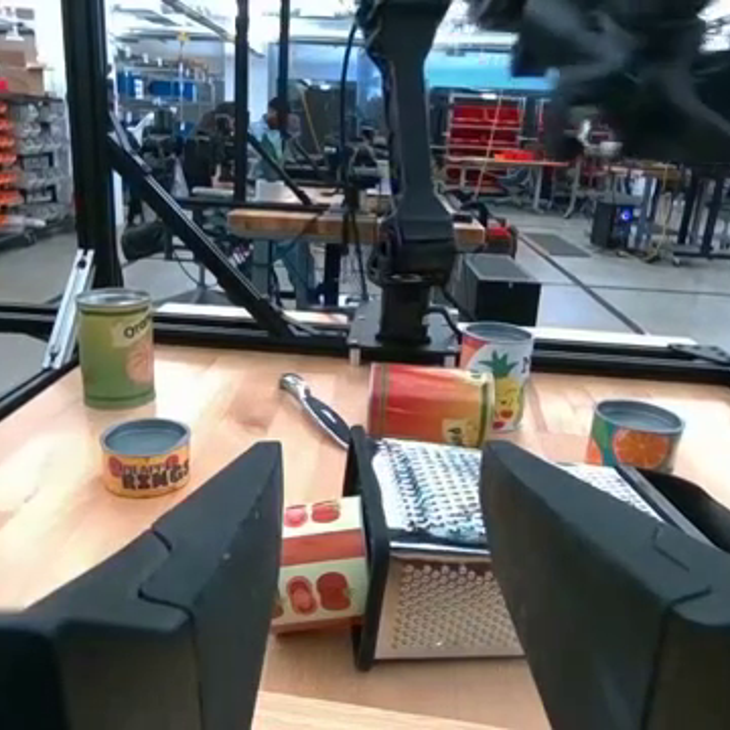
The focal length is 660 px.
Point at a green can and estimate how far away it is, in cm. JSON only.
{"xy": [114, 307], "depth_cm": 57.2}
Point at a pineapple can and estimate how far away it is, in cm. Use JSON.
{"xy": [497, 351], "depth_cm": 57.5}
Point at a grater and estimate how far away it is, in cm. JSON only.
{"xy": [434, 611], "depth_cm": 31.0}
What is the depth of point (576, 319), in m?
3.708
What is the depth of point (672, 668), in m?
0.060
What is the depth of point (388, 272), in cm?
73.7
